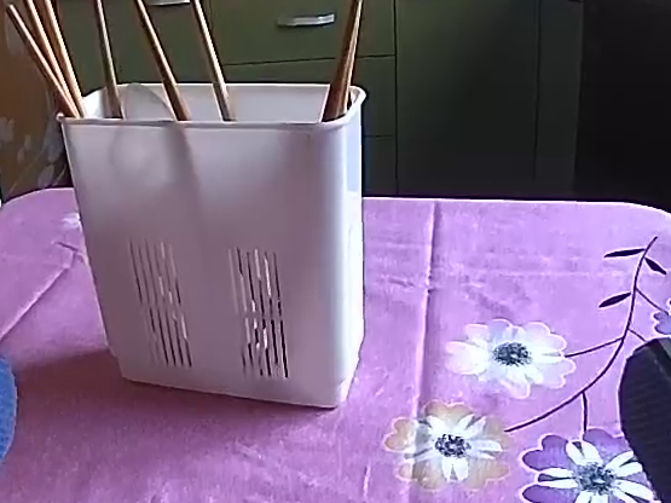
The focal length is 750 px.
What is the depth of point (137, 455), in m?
0.342
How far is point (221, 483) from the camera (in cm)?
32.3
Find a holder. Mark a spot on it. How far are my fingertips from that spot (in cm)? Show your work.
Where the fingertips would meet: at (315, 355), depth ≈ 12.9 cm
Holder: at (238, 248), depth ≈ 34.6 cm
Forward = object depth - fingertip depth = 34.6 - 12.9 = 21.7 cm
Right of the fingertips ≈ -3.4 cm
Down from the fingertips ≈ 0.9 cm
Straight-line distance = √(forward² + right² + down²) = √(21.7² + (-3.4)² + 0.9²) = 22.0 cm
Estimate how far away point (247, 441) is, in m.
0.351
